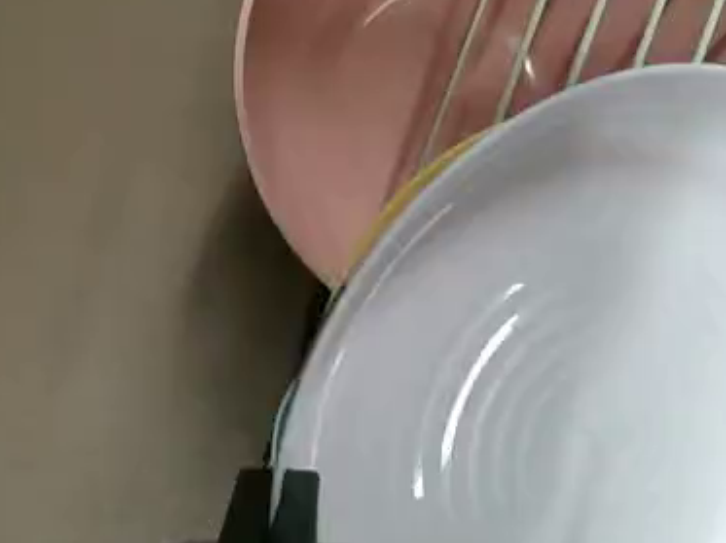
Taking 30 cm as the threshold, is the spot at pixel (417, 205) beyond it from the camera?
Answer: No.
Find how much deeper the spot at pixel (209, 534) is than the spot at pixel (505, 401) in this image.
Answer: I'd say 23 cm.
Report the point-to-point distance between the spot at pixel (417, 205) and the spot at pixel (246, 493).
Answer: About 6 cm.
